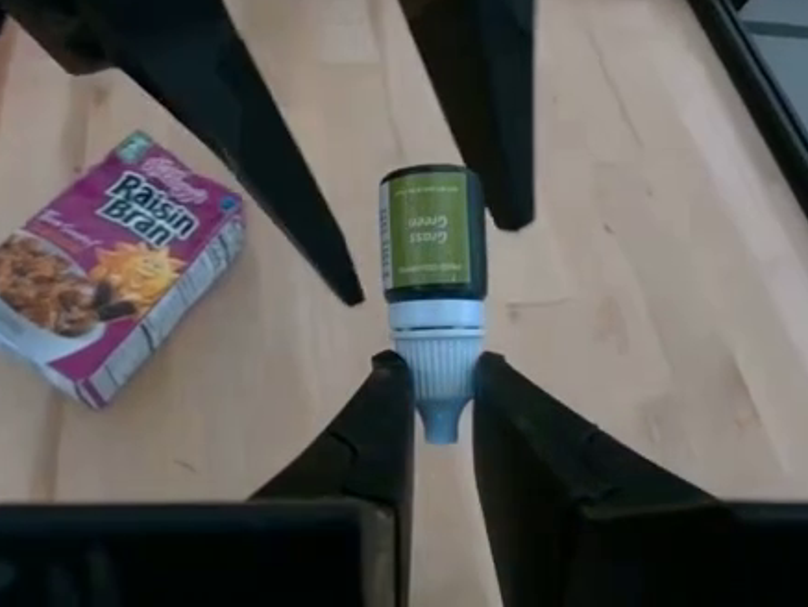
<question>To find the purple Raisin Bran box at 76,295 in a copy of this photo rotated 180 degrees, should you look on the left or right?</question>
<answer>right</answer>
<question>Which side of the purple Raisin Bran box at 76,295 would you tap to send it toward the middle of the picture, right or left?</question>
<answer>left</answer>
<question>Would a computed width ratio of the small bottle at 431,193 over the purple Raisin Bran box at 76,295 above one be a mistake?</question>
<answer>yes</answer>
